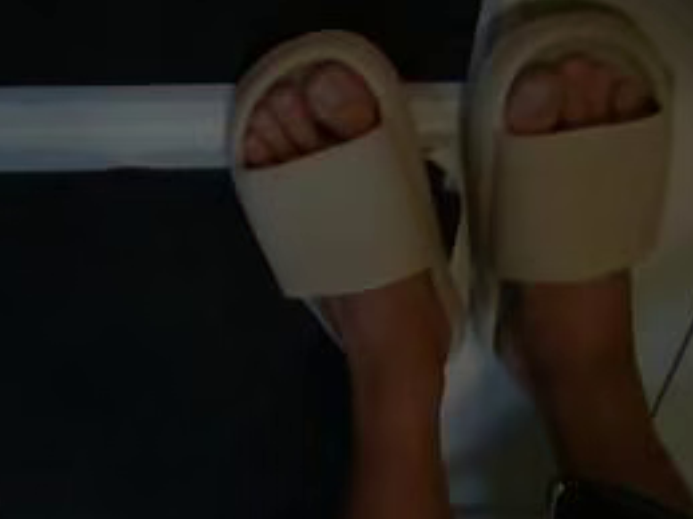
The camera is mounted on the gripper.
Please report the distance between the lens and the spot at (421, 65). Answer in m.

About 0.692 meters

Distance between the spot at (461, 303) and the spot at (434, 381) please
Answer in m.

About 0.103 meters

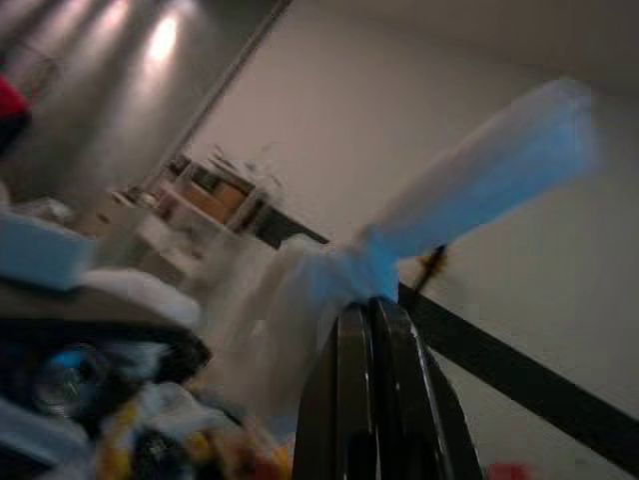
Please report the distance between the lens and the spot at (426, 381). Answer in m.

About 0.074 meters

Distance between the spot at (417, 347) and the spot at (398, 364) please
Answer in m.

About 0.007 meters

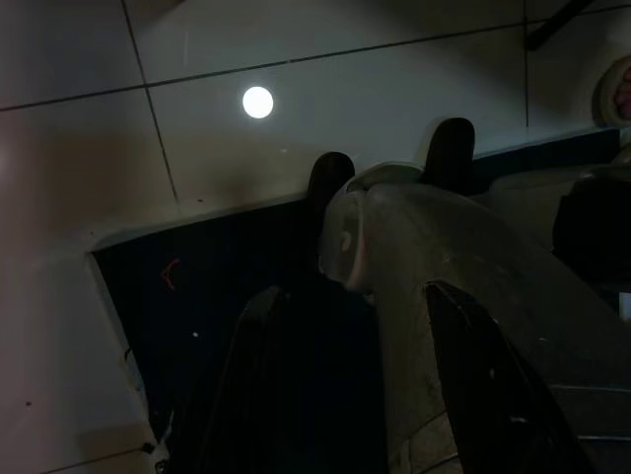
Please report the distance between the lens and the spot at (122, 269). Answer in m.

About 0.616 meters

Distance between the spot at (122, 269) and the spot at (378, 141) please
Answer in m.

About 0.442 meters

